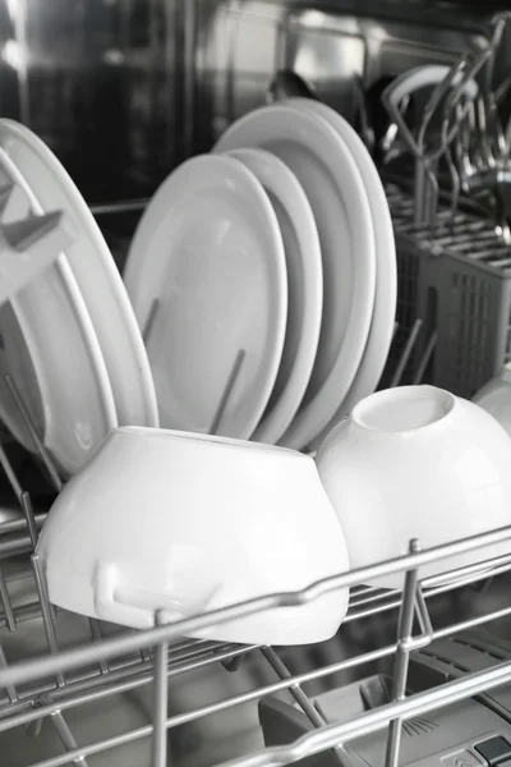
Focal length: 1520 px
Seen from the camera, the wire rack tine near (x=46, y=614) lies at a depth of 79.7 cm.
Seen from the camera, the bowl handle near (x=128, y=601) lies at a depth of 72.8 cm.
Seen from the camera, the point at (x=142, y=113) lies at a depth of 135.8 cm.
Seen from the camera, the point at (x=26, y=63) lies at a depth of 127.9 cm.
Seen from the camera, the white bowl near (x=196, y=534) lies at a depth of 73.4 cm.
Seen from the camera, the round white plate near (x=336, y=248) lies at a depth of 102.5 cm.
